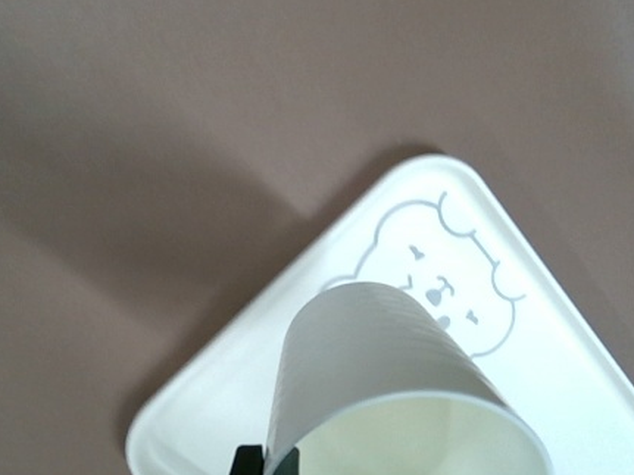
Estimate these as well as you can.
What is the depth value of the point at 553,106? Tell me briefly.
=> Roughly 29.0 cm from the viewpoint.
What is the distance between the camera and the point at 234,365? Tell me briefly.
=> Depth: 27.2 cm.
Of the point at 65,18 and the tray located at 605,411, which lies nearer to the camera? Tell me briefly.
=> The point at 65,18, it seems.
